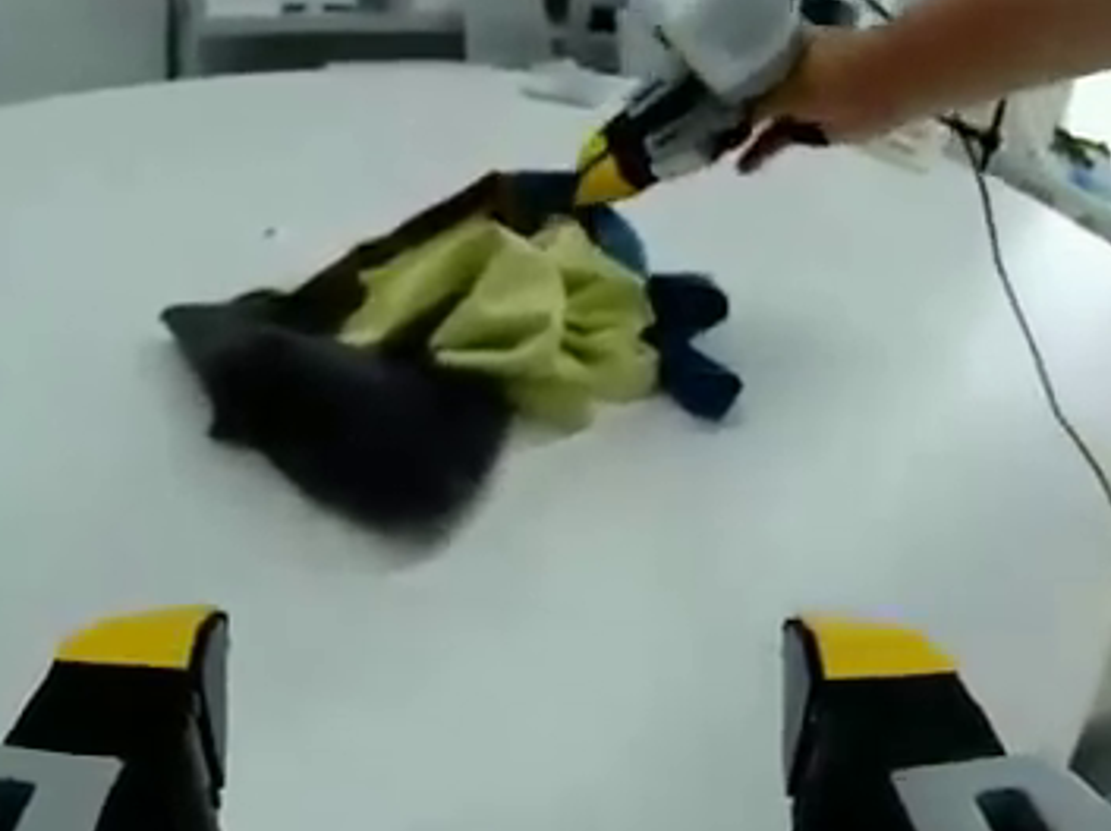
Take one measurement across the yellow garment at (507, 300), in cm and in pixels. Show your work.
Actual size ≈ 15.9 cm
Opposite edges: (397, 256), (656, 361)
Size in the image = √((656 - 397)² + (361 - 256)²) = 279 px
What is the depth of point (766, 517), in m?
0.31
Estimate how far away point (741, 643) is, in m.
0.24
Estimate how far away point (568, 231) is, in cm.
41.9
